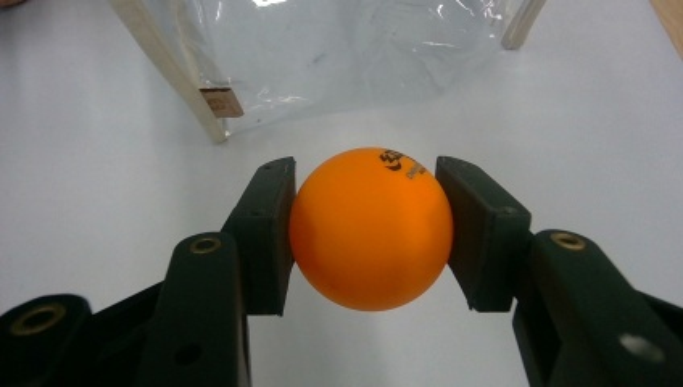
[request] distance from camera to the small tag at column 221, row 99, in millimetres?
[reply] The z-distance from the camera to the small tag at column 221, row 99 is 201 millimetres.
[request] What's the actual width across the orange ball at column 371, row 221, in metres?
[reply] Measured across, the orange ball at column 371, row 221 comes to 0.041 metres.
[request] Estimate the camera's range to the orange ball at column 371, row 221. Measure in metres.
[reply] In camera coordinates, the orange ball at column 371, row 221 has a depth of 0.082 metres.
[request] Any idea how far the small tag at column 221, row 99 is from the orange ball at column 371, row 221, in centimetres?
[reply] A straight line from the small tag at column 221, row 99 to the orange ball at column 371, row 221 would be 15.4 centimetres long.
